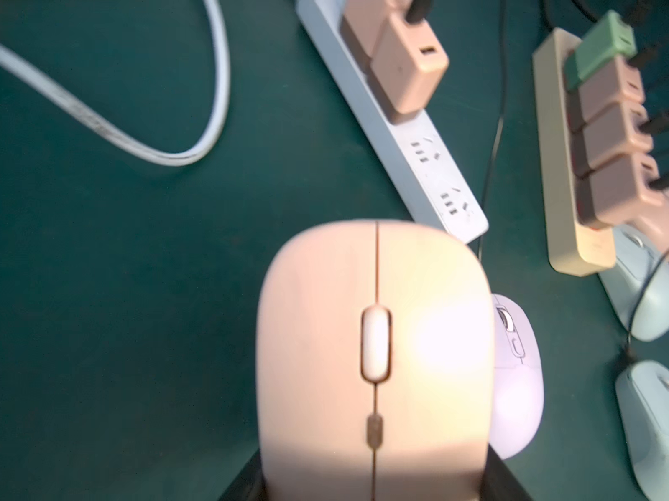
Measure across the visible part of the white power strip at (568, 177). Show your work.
Real size ≈ 23.6 cm
Edges: (546, 39), (585, 275)
Size in the image = sqrt((585 - 546)^2 + (275 - 39)^2) = 239 px
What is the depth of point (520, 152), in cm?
27.6
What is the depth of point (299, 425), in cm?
6.4
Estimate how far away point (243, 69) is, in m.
0.21
